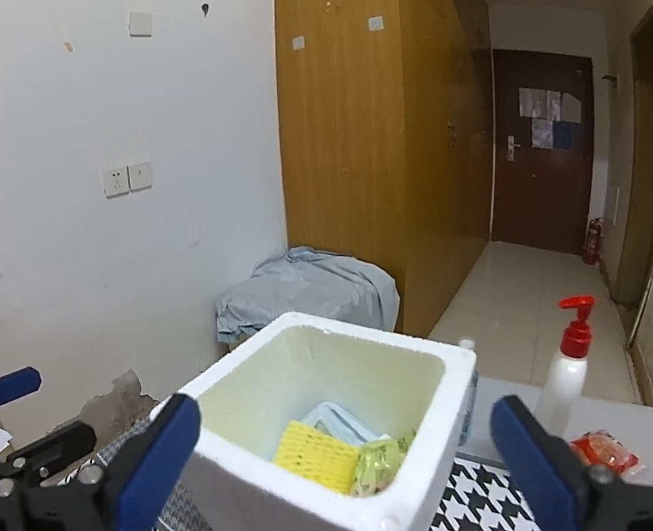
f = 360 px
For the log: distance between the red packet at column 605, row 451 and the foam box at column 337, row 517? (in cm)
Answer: ~33 centimetres.
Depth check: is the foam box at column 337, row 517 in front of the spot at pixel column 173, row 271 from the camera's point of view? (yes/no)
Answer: Yes.
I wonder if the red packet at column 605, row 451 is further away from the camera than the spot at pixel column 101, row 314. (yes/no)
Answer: No.
